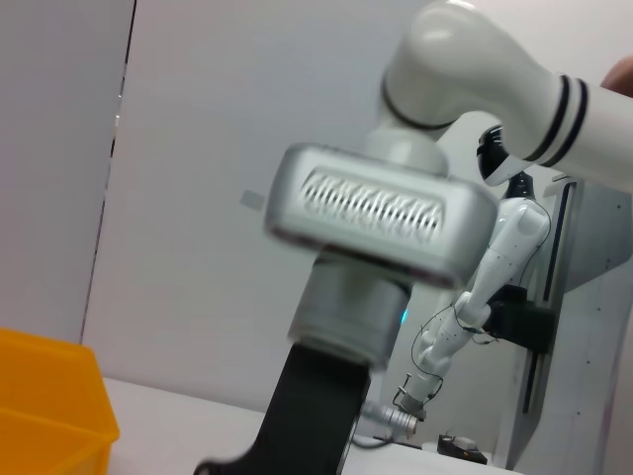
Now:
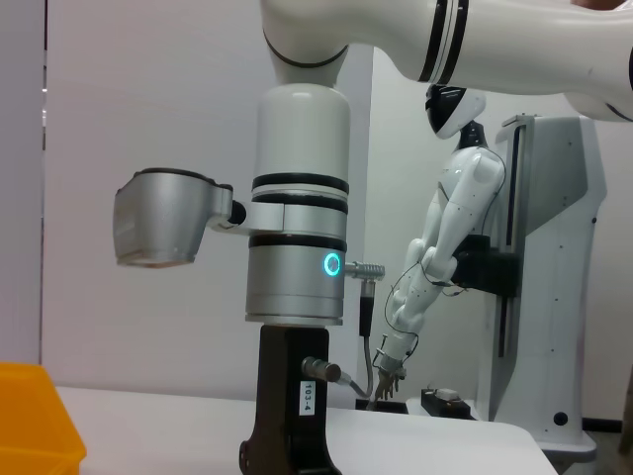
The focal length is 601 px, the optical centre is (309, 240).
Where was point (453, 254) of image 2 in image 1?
[487, 302]
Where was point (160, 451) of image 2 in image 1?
[182, 448]
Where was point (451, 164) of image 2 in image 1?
[496, 212]
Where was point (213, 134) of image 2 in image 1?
[269, 155]
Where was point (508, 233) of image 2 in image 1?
[547, 288]
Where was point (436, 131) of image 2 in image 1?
[484, 177]
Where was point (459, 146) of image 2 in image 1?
[506, 196]
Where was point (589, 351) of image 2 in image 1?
[617, 421]
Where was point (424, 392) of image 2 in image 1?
[442, 438]
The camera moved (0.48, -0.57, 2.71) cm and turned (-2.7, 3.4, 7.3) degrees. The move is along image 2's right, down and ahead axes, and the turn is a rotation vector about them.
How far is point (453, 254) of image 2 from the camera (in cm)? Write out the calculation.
In image 1: (487, 302)
Lens distortion: small
Corrected for the turn = (487, 302) rotated by (2.7, -3.4, -7.3) degrees = (453, 252)
Disparity in y = 252 − 254 = -2 px, too small to triangulate
Depth by eye ≈ 190.7 cm
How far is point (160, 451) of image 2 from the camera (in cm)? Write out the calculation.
In image 1: (182, 448)
Lens distortion: small
Corrected for the turn = (182, 448) rotated by (2.7, -3.4, -7.3) degrees = (172, 436)
Disparity in y = 436 − 451 = -15 px
Pixels from centre = 436 − 240 = 196 px
Depth = (focal length × move down − pixels from centre × move ahead) ÷ disparity = (601 × (-0.57) − 196 × 2.71) ÷ (-15) = (-342.57 − 531.16) ÷ (-15) = -873.73 ÷ (-15) = 58.2 cm
